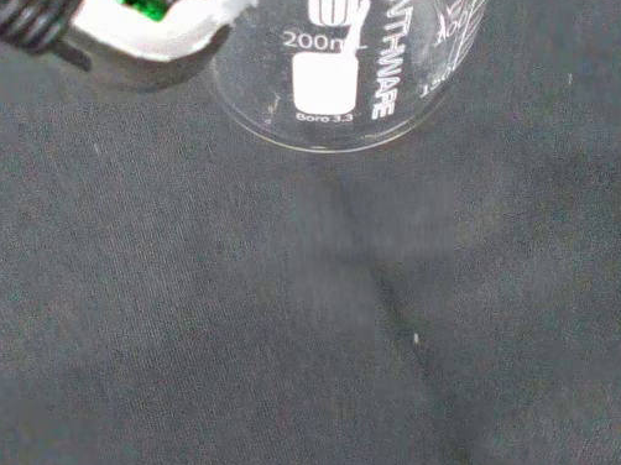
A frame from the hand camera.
From the lens, the spot at (24, 249) is about 9.5 inches away.
From the viewpoint of this photo, the spot at (21, 395) is 8.7 inches away.
Looking through the camera, the spot at (21, 170) is about 10.0 inches away.
The distance between the camera and the spot at (1, 371) comes out to 8.8 inches.
Looking through the camera, the spot at (36, 241) is about 9.5 inches away.
Along the camera's viewing axis, the spot at (181, 328) is 9.1 inches out.
